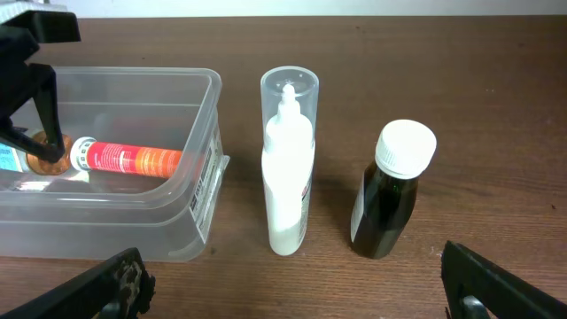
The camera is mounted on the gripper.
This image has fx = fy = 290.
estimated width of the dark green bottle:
34 millimeters
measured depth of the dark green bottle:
154 millimeters
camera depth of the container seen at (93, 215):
169 millimeters
